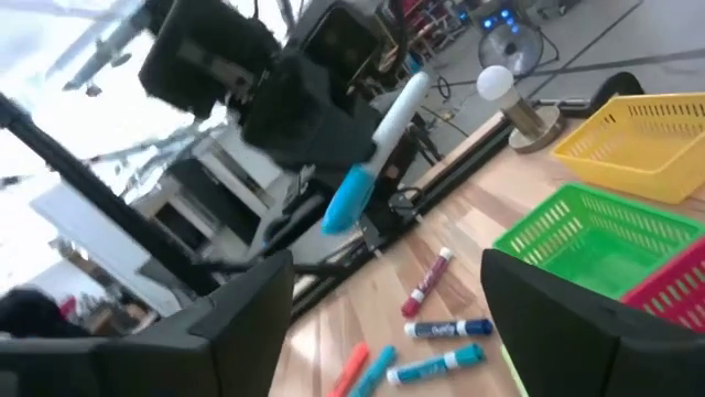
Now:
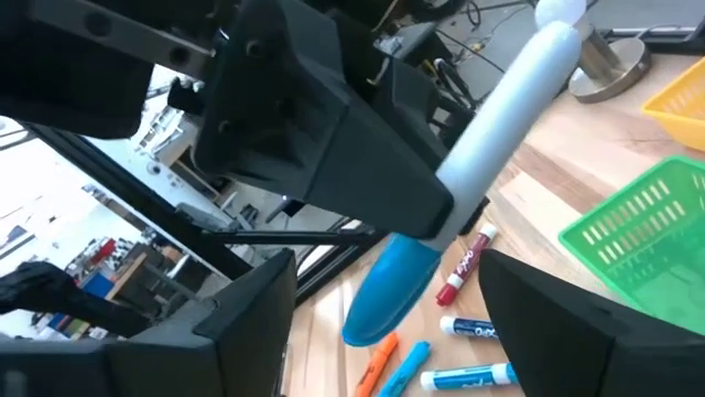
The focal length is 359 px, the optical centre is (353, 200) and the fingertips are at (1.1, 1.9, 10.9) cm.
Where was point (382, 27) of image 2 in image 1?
[353, 82]
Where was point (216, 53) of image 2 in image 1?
[260, 83]
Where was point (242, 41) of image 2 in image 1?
[278, 75]
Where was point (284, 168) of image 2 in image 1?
[295, 140]
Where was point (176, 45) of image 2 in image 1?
[240, 76]
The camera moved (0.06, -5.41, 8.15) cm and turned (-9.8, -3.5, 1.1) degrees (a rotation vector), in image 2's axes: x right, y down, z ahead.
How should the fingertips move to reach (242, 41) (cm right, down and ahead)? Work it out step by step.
Same point in image 1: (278, 75)
Lens distortion: small
Without the rotation = (278, 75) rotated by (9.8, 3.5, -1.1) degrees = (293, 4)
Shift in x = 293 - 242 = 51 px
Pixels from centre = 293 - 353 = -60 px
Depth = (focal length × move right - pixels from centre × move ahead) / shift = (359 × 0.06 - (-60) × 8.15) / 51 = (21.54 - (-489)) / 51 = 510.54 / 51 = 10.0 cm
Right of the camera = (x - centre x) × depth / focal length = (242 - 353) × 10.0 / 359 = -3.1 cm
Down from the camera = (y - centre y) × depth / focal length = (41 - 200) × 10.0 / 359 = -4.4 cm
Offset = (right, down, depth) - fingertips = (-3.1, -4.4, 10.0) - (1.1, 1.9, 10.9) = (-4.2, -6.3, -0.9) cm
Between the fingers? no
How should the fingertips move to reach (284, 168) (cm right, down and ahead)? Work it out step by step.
Same point in image 1: (295, 140)
Lens distortion: small
Without the rotation = (295, 140) rotated by (9.8, 3.5, -1.1) degrees = (314, 76)
Shift in y = 76 - 168 = -92 px
Pixels from centre = 76 - 200 = -124 px
Depth = (focal length × move down - pixels from centre × move ahead) / shift = (359 × (-5.41) - (-124) × 8.15) / (-92) = (-1942.19 - (-1010.6)) / (-92) = -931.59 / (-92) = 10.1 cm
Right of the camera = (x - centre x) × depth / focal length = (284 - 353) × 10.1 / 359 = -1.9 cm
Down from the camera = (y - centre y) × depth / focal length = (168 - 200) × 10.1 / 359 = -0.9 cm
Offset = (right, down, depth) - fingertips = (-1.9, -0.9, 10.1) - (1.1, 1.9, 10.9) = (-3.0, -2.8, -0.8) cm
Between the fingers? no
